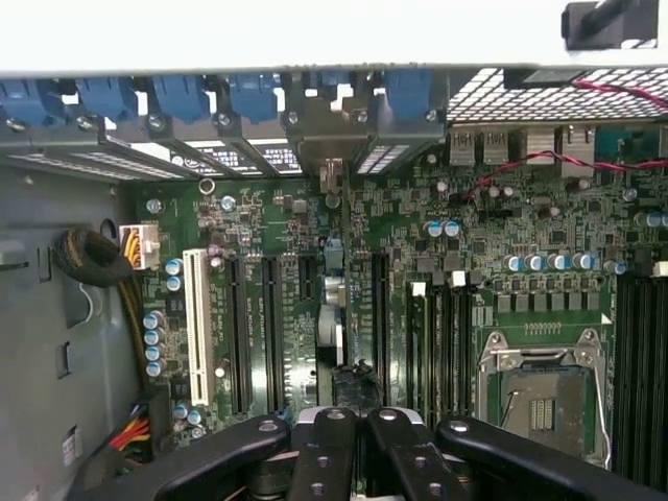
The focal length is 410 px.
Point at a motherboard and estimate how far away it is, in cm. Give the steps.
Position in the image: (472, 296)
Opposite edges: (143, 282), (616, 305)
Span in pixels = √((616 - 143)² + (305 - 282)²) = 474 px
Physical span ≈ 27.4 cm
Distance from the camera = focal length × physical span / span in pixels = 410 × 27.4 / 474 = 23.7 cm
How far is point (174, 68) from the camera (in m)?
0.081
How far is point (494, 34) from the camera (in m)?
0.081
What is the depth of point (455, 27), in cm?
8.0
